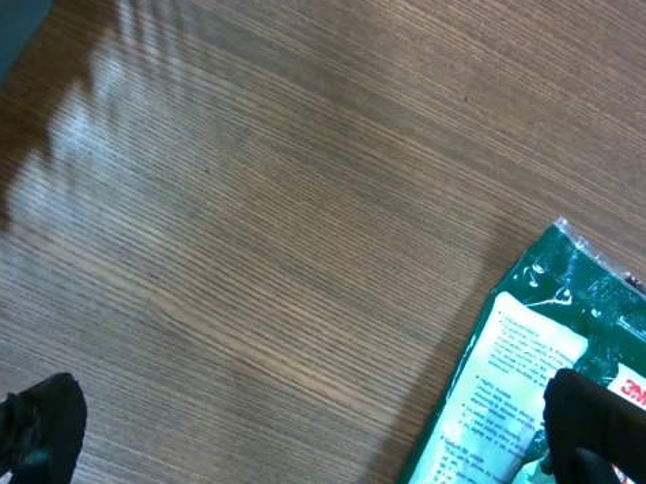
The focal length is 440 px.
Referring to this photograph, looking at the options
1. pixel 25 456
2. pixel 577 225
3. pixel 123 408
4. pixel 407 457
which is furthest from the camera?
pixel 577 225

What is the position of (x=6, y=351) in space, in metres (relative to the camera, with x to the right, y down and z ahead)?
(-0.141, 0.049, 0.193)

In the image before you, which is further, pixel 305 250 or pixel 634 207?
pixel 634 207

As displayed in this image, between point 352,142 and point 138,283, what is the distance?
0.409 feet

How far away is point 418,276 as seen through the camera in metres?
0.226

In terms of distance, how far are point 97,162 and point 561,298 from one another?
0.241 metres

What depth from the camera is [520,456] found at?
219mm

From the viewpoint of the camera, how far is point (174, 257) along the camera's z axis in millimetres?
207

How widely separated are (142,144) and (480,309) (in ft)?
0.616

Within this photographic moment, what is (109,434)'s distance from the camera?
198 mm

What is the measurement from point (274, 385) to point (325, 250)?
69mm

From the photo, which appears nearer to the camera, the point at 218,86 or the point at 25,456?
the point at 25,456

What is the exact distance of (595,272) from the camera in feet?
0.779

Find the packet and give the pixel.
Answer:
(573, 363)

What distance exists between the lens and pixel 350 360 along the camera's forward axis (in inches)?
8.57

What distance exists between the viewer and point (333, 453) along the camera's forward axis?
214 mm

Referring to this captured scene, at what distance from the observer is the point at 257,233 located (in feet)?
0.702

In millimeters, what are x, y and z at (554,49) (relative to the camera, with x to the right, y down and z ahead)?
(129, -108, 247)
